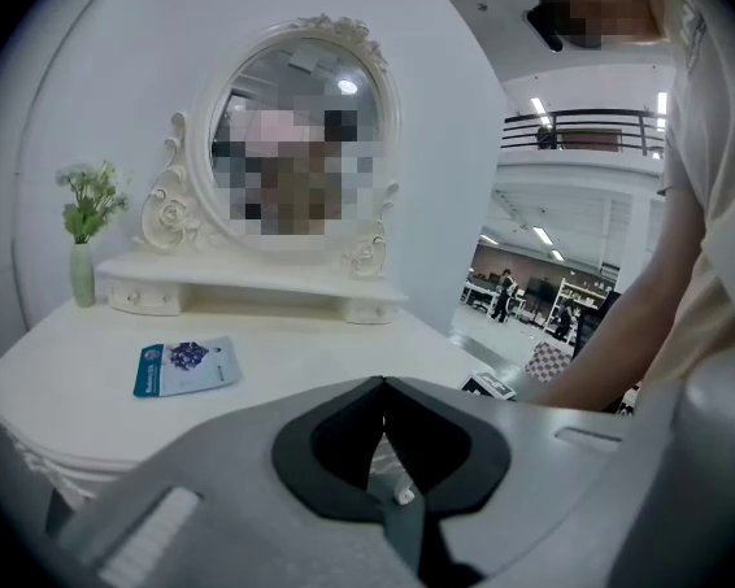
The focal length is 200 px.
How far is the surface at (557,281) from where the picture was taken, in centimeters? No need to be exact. 392 centimeters
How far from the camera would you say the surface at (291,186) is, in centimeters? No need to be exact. 47 centimeters
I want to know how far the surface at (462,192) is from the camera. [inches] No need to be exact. 30 inches
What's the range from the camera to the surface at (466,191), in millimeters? 762 millimeters
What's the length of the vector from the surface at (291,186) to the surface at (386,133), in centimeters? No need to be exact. 34 centimeters
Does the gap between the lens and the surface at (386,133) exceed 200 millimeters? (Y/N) Y
